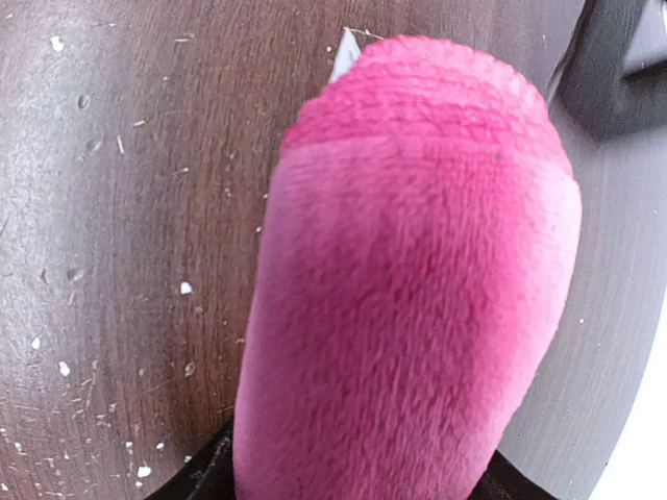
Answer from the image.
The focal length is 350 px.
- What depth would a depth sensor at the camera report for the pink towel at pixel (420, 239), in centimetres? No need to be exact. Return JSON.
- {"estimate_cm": 5}
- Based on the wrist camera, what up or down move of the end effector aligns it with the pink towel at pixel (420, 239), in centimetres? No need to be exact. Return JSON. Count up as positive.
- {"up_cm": 7}
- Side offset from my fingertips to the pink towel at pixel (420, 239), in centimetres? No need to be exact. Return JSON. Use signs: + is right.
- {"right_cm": 1}
